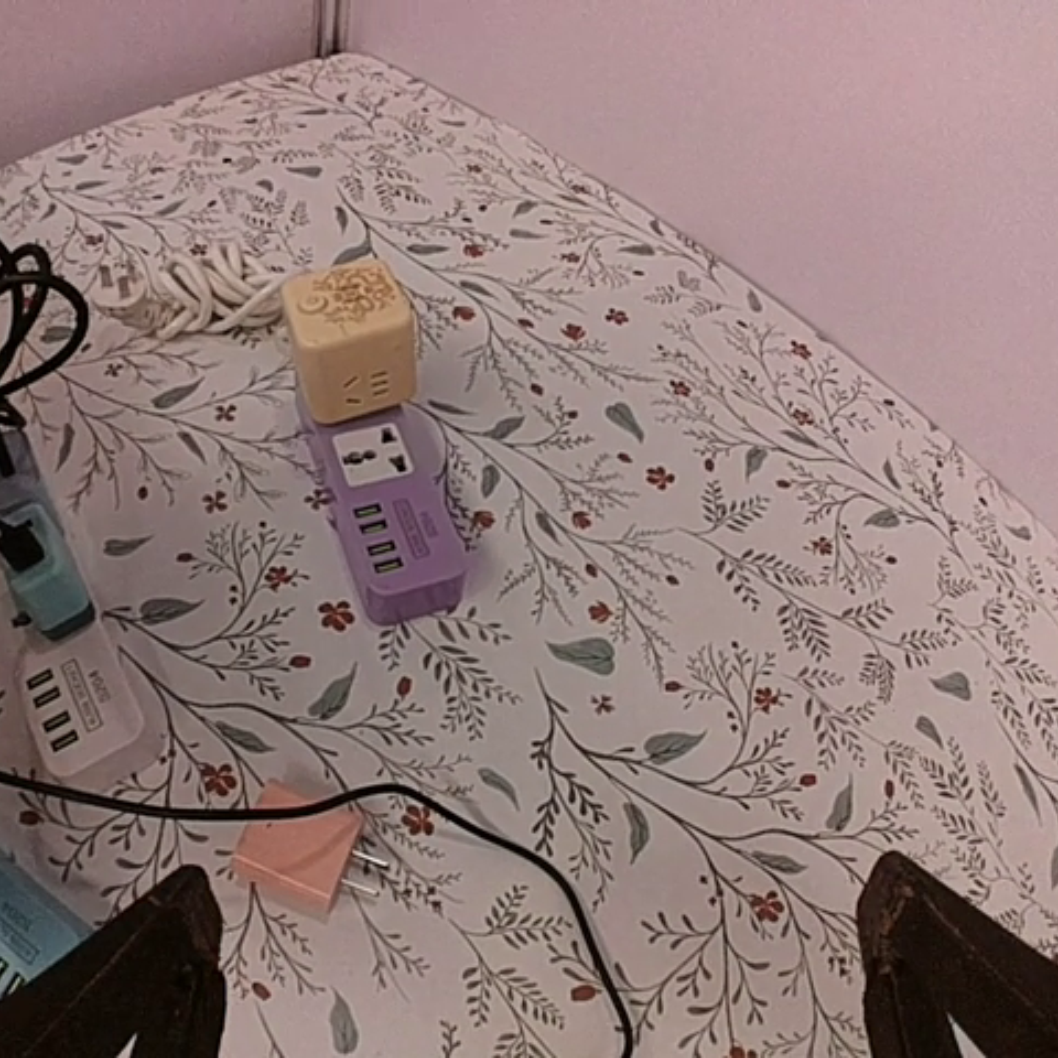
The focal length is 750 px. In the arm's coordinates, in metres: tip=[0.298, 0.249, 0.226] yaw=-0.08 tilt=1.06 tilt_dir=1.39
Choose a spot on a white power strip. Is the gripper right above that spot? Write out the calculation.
White power strip: pixel (93, 737)
Going straight down, the gripper lands at: (440, 963)
Offset right in the picture ≈ -0.147 m
Offset up in the picture ≈ 0.072 m
Picture right, in the arm's axes = (cos(yaw), sin(yaw)) = (cos(-0.08), sin(-0.08)) = (0.997, -0.080)
Picture up, in the arm's axes = (-sin(yaw), cos(yaw)) = (0.080, 0.997)
Move = offset right · picture right + offset up · picture up = -0.147 · (0.997, -0.080) + 0.072 · (0.080, 0.997) = (-0.141, 0.084) m
Target = tip + move = (0.298, 0.249) + (-0.141, 0.084) = (0.157, 0.333) m
Length of the move = √((-0.141)² + 0.084²) = 0.164 m
Lined up (within 0.02 m)? 0.164 ≥ 0.02, so no
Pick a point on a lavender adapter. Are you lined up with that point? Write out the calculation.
Lavender adapter: pixel (378, 461)
Going straight down, the gripper lands at: (440, 963)
Offset right in the picture ≈ -0.042 m
Offset up in the picture ≈ 0.227 m
Picture right, in the arm's axes = (cos(yaw), sin(yaw)) = (cos(-0.08), sin(-0.08)) = (0.997, -0.080)
Picture up, in the arm's axes = (-sin(yaw), cos(yaw)) = (0.080, 0.997)
Move = offset right · picture right + offset up · picture up = -0.042 · (0.997, -0.080) + 0.227 · (0.080, 0.997) = (-0.024, 0.230) m
Target = tip + move = (0.298, 0.249) + (-0.024, 0.230) = (0.274, 0.479) m
Length of the move = √((-0.024)² + 0.230²) = 0.231 m
Lined up (within 0.02 m)? 0.231 ≥ 0.02, so no
